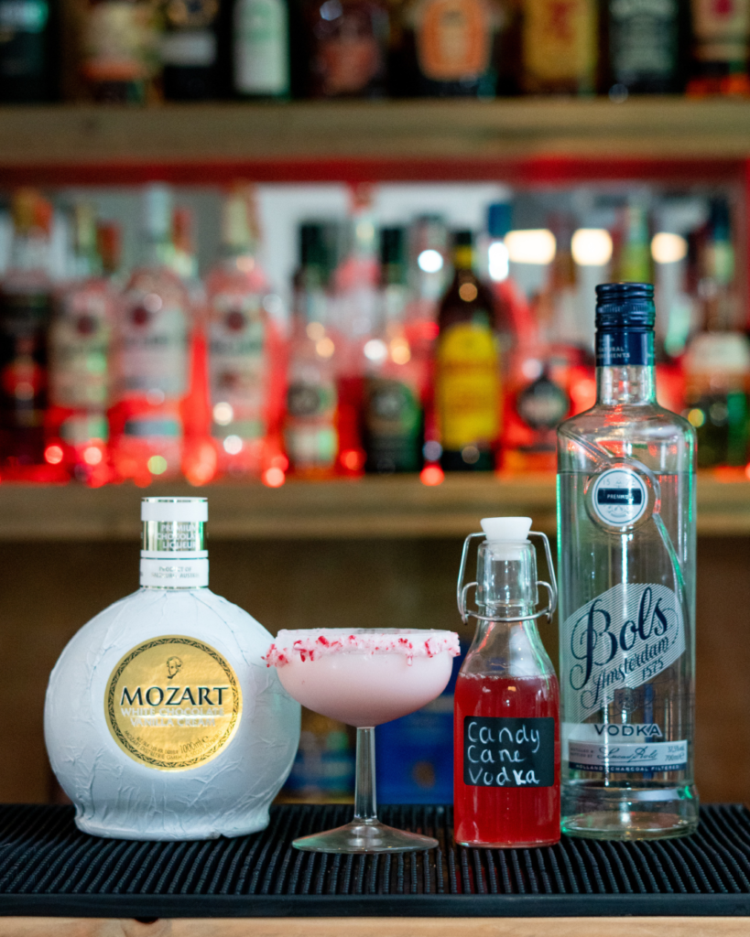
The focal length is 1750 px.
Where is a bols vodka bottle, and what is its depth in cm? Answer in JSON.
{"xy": [625, 590], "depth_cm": 109.7}
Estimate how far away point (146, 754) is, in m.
1.045
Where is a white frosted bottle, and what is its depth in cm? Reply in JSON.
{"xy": [170, 700], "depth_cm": 105.0}
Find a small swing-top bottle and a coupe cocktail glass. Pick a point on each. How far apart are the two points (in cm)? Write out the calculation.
Small swing-top bottle: pixel (507, 700), depth ≈ 105.4 cm
Coupe cocktail glass: pixel (364, 703), depth ≈ 103.1 cm
Difference in the image plane ≈ 8.6 cm
Depth difference = 105.4 − 103.1 = 2.3 cm
Straight-line distance = √(difference in the image plane² + depth difference²) = √(8.6² + 2.3²) = 8.9 cm
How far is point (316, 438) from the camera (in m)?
1.368
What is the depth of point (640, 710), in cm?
108.7
